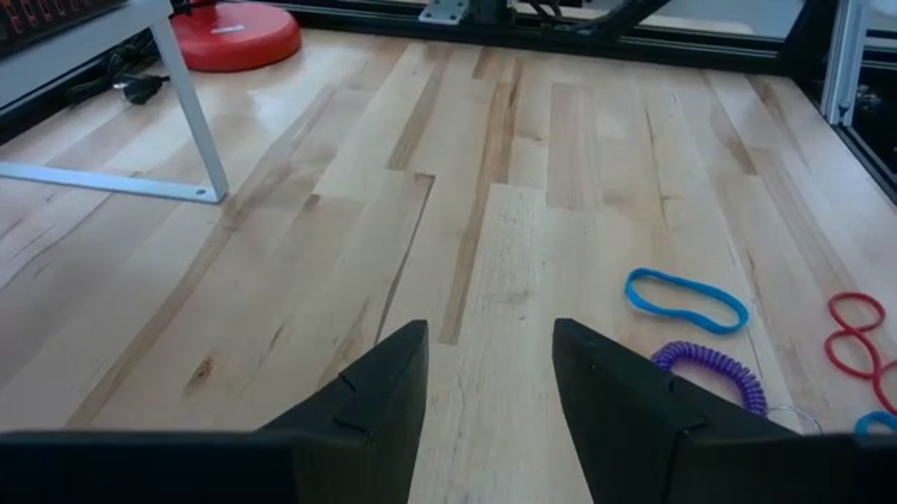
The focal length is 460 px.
- Work out how far left or right the purple coil near column 677, row 350 is from the claw. Use centimeters. Digits only. Use signs: + is right.
= +11.4
- wrist camera vertical offset from the gripper's centerline to the purple coil near column 677, row 350
Use centimeters. Digits only. Use signs: + is up.
= -7.9
- How far does the arm still need to advance before the fingertips are even with the purple coil near column 677, row 350 in centimeters? Digits only.
= 12.0
